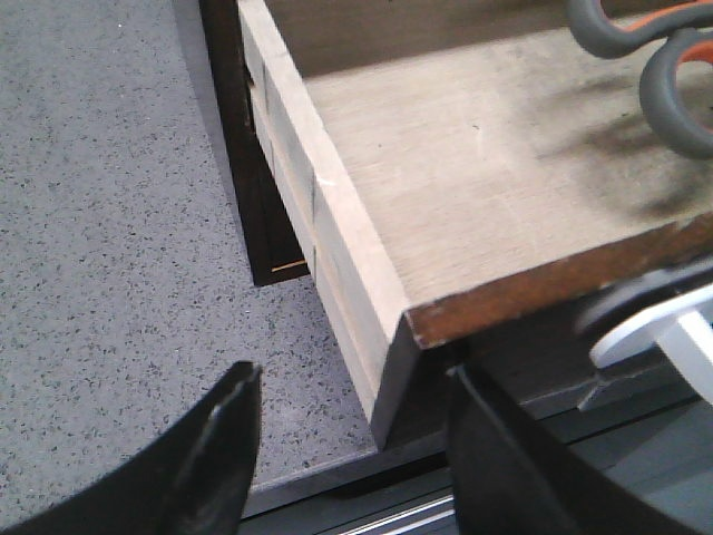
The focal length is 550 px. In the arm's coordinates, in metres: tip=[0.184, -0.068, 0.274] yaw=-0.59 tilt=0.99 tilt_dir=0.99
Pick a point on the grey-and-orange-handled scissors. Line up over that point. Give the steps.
Grey-and-orange-handled scissors: at (658, 56)
Spot straight below the gripper: below the image
Gap right in the image: about 0.103 m
Gap up in the image: about 0.123 m
Image right, in the arm's axes = (cos(yaw), sin(yaw)) = (cos(-0.59), sin(-0.59)) = (0.831, -0.556)
Image up, in the arm's axes = (-sin(yaw), cos(yaw)) = (0.556, 0.831)
Move = gap right * image right + gap up * image up = 0.103 * (0.831, -0.556) + 0.123 * (0.556, 0.831) = (0.154, 0.045) m
Goal = tip + move = (0.184, -0.068) + (0.154, 0.045) = (0.338, -0.023) m
Distance to move = sqrt(0.154^2 + 0.045^2) = 0.160 m
Lined up to begin with (within 0.02 m)? 0.160 >= 0.02, so no
